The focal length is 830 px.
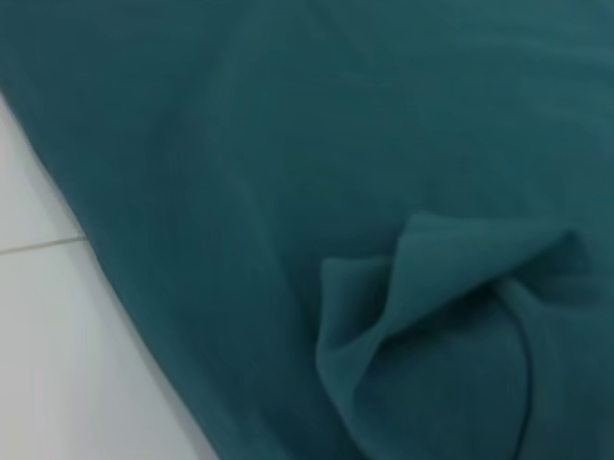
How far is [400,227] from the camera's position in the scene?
12.73 inches

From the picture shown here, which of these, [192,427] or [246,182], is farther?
[246,182]

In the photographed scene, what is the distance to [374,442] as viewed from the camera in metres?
0.252

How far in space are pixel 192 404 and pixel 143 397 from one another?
15 mm

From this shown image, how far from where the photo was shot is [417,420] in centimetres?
25.8

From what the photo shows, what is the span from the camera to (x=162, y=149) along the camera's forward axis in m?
0.337

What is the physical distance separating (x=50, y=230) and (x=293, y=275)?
0.089 meters

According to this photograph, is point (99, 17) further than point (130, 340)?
Yes

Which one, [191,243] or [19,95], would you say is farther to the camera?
[19,95]

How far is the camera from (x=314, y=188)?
33.3 cm

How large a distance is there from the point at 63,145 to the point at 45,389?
0.114 metres

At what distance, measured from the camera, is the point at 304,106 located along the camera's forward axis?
0.373 meters

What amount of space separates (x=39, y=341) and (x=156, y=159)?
0.097 metres

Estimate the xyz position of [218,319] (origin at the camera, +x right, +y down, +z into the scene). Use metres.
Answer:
(-0.029, 0.030, 0.278)

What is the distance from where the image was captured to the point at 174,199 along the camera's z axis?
0.317 metres

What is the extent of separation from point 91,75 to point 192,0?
0.086m

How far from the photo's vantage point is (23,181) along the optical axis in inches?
12.38

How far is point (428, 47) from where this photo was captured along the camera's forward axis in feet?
1.390

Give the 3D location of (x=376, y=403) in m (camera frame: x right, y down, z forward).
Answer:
(0.021, 0.054, 0.260)

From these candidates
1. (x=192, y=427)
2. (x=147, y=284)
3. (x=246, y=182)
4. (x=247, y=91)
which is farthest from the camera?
(x=247, y=91)

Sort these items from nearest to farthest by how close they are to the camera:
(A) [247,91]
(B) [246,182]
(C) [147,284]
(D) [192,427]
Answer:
(D) [192,427]
(C) [147,284]
(B) [246,182]
(A) [247,91]

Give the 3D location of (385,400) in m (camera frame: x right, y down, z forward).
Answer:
(0.024, 0.053, 0.260)

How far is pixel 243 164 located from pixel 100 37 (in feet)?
0.355
